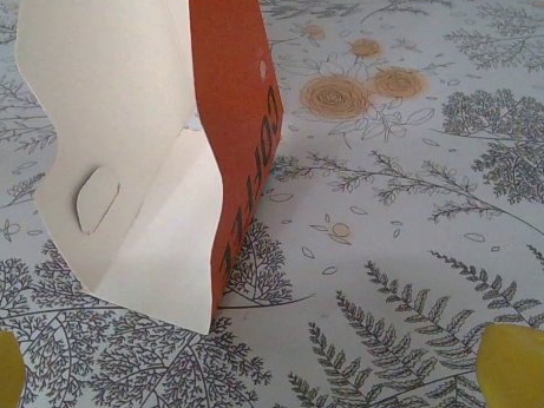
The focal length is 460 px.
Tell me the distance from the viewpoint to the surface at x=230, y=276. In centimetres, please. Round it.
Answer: about 19 cm
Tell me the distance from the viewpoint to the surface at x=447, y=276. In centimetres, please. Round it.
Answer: about 20 cm
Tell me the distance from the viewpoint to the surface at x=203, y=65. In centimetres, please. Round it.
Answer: about 13 cm
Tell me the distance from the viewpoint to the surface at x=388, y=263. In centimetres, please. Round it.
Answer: about 20 cm
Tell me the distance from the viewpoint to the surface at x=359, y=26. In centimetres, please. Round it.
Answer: about 32 cm
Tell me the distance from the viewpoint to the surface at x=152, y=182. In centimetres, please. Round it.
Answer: about 22 cm
